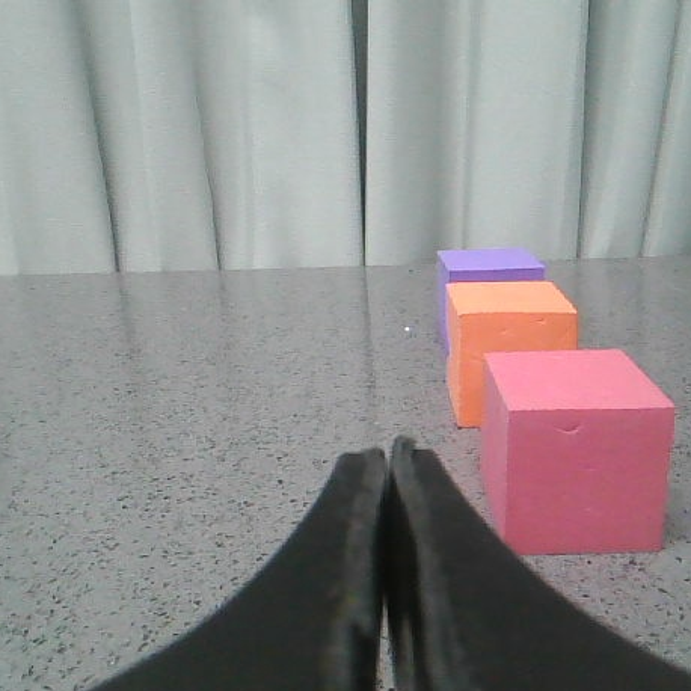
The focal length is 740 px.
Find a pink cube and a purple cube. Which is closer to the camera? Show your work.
Pink cube: at (577, 426), depth ≈ 26.2 cm
Purple cube: at (460, 264), depth ≈ 47.3 cm
Comparison: 26.2 < 47.3
Closer to the camera: pink cube
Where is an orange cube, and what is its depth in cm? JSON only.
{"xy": [494, 316], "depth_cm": 36.4}
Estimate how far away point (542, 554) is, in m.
0.279
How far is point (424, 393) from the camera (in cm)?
42.7
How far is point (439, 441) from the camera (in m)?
0.369
